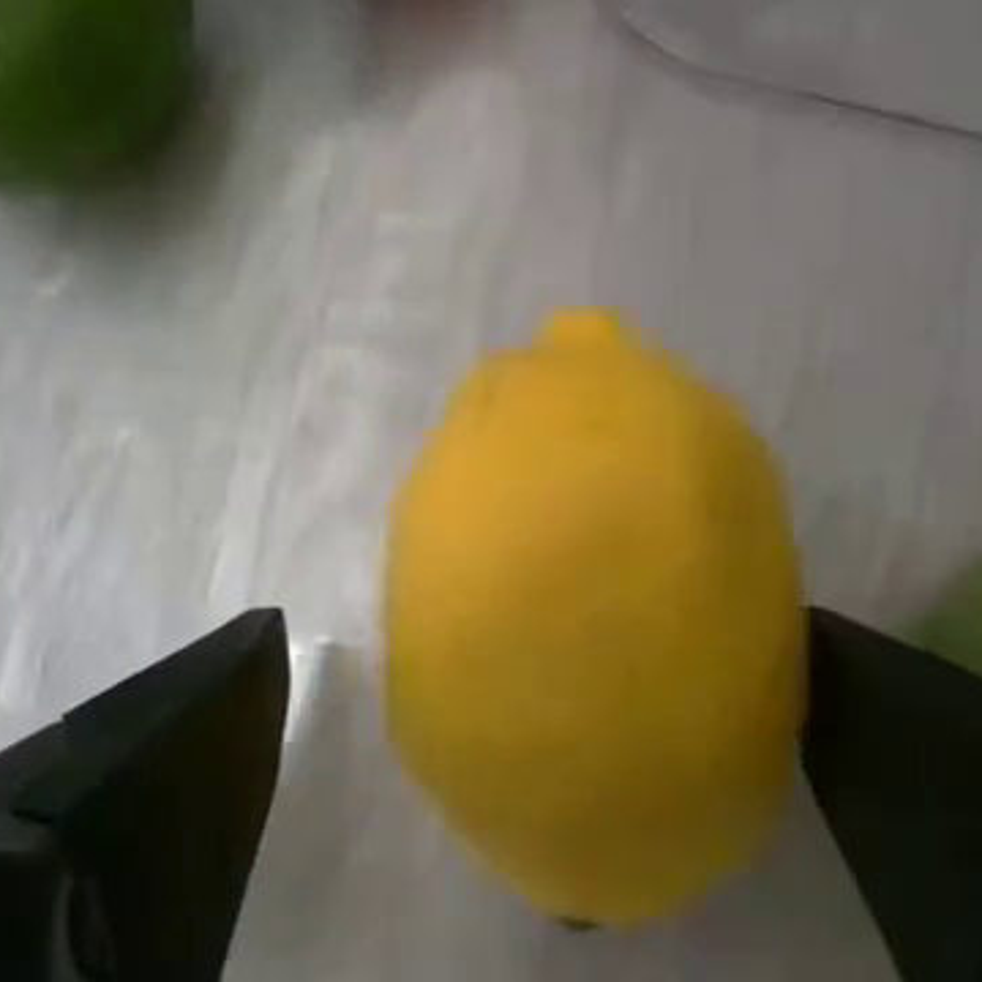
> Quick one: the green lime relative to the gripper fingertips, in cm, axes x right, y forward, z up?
(-7.0, 1.2, 7.7)
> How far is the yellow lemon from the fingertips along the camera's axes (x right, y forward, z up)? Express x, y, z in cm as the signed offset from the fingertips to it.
(0.3, -2.7, 0.8)
